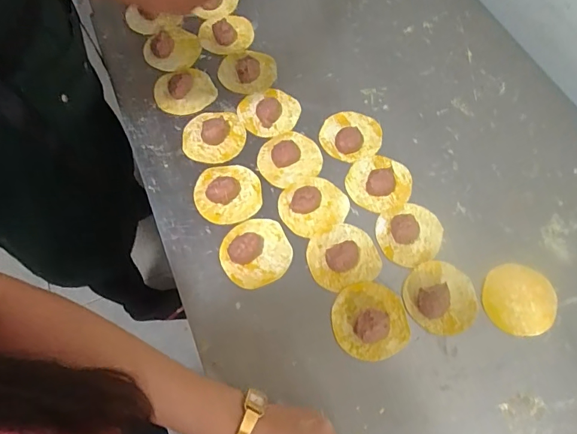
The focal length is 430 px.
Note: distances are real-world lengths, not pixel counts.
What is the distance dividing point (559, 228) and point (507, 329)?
153 mm

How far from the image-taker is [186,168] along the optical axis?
0.56 metres

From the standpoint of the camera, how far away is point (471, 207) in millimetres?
529

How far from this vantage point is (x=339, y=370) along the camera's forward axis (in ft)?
1.47

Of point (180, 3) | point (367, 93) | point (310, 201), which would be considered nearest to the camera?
point (180, 3)

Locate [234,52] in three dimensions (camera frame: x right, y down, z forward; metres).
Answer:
(-0.081, -0.246, 0.644)

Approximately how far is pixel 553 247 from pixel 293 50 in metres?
0.46

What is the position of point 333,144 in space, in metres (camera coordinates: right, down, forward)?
(0.061, -0.096, 0.568)

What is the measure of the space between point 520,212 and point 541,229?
0.103 feet

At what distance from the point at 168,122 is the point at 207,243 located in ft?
0.63

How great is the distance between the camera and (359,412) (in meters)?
0.43

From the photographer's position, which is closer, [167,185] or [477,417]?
[477,417]

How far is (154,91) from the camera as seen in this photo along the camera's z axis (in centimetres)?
60.6

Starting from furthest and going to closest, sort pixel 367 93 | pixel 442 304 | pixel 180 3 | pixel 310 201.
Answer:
pixel 367 93 > pixel 310 201 > pixel 442 304 > pixel 180 3

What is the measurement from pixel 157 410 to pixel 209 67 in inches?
18.40

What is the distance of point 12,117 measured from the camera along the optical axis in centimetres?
49.8

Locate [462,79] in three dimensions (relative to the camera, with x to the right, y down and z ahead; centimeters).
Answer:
(26.1, -20.5, 62.4)

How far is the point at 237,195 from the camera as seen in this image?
0.54 m

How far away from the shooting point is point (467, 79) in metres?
0.62

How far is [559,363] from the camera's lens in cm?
44.3

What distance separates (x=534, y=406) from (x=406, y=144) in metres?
0.34

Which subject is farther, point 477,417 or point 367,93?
point 367,93

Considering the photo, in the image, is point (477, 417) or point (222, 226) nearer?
point (477, 417)
